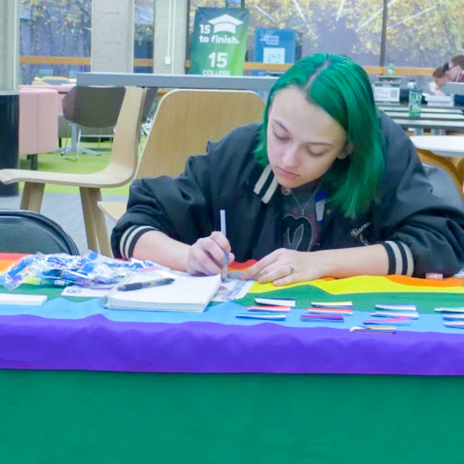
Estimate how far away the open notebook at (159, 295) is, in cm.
151.9
